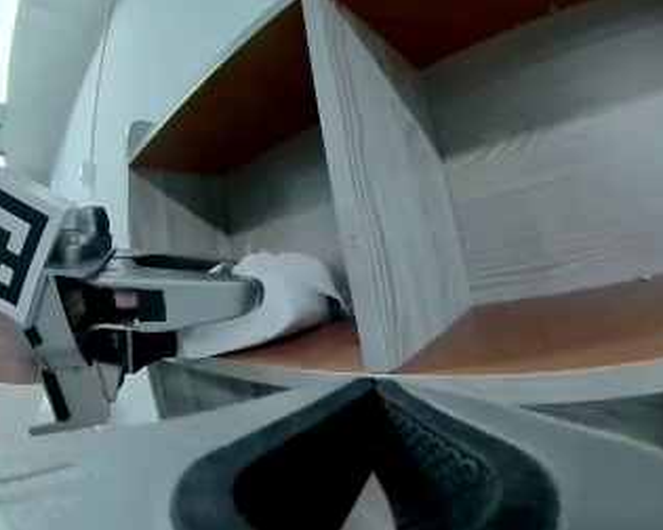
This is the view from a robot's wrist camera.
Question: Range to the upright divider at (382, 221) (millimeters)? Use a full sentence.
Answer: The upright divider at (382, 221) appears at a camera distance of 146 mm.

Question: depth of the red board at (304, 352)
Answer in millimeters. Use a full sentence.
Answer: The camera is separated from the red board at (304, 352) by 199 mm.

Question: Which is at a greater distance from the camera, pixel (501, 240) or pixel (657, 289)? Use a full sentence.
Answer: Out of pixel (501, 240) and pixel (657, 289), the one further from the camera is pixel (501, 240).

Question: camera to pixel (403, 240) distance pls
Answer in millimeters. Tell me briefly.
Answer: In camera coordinates, pixel (403, 240) has a depth of 158 mm.

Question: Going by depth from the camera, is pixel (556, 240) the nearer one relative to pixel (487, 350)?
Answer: no

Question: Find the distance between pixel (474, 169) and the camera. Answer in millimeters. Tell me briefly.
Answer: The depth at pixel (474, 169) is 213 mm.

